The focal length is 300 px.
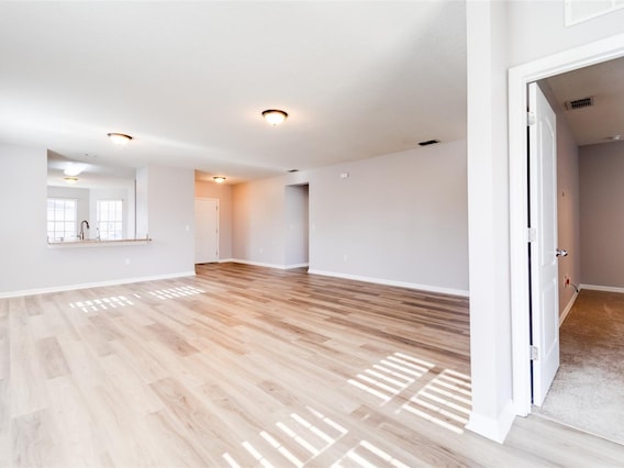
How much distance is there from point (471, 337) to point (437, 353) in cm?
118

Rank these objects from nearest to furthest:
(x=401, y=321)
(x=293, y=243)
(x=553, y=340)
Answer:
(x=553, y=340)
(x=401, y=321)
(x=293, y=243)

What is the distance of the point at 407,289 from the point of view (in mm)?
5396

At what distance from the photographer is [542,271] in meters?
1.92

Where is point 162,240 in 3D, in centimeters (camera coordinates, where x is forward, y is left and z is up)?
(682, 338, -13)

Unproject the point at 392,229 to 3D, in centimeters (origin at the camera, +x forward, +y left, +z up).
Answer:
(578, -157, 10)

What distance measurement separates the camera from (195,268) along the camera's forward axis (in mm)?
7963

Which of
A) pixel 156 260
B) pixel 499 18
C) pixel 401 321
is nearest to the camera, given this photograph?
pixel 499 18

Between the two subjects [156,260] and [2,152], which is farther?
[156,260]

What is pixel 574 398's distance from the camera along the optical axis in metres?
1.97

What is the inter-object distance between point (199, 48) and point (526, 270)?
285 centimetres

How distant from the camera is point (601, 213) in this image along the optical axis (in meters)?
5.21

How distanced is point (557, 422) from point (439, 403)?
632mm

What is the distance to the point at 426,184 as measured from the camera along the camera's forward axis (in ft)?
17.4

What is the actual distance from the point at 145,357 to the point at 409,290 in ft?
13.6

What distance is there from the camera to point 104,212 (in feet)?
33.8

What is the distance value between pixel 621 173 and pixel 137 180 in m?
9.59

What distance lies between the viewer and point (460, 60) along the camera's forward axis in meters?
2.57

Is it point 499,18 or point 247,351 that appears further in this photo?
point 247,351

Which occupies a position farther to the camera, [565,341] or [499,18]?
[565,341]

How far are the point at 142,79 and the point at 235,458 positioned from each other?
3209 millimetres

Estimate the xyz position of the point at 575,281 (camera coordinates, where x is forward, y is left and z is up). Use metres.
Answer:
(4.62, -4.12, -0.75)

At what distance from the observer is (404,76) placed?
112 inches
